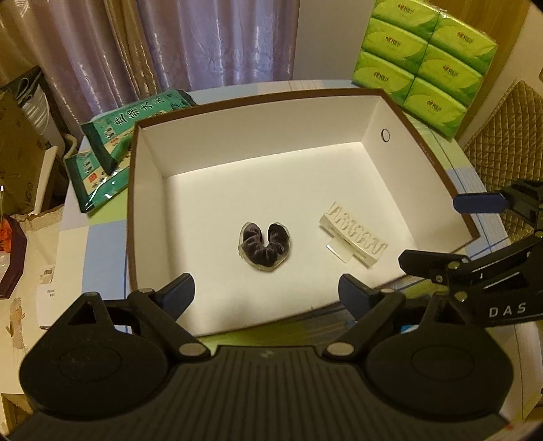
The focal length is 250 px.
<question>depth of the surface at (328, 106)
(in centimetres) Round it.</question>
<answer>32 centimetres</answer>
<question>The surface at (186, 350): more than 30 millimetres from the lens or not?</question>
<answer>yep</answer>
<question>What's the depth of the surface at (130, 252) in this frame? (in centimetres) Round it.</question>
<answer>19 centimetres</answer>
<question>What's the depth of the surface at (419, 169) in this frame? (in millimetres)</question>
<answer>286 millimetres</answer>
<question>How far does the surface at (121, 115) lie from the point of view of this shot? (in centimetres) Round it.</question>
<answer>37 centimetres</answer>
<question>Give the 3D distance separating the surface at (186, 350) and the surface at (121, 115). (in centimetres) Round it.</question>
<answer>45 centimetres</answer>
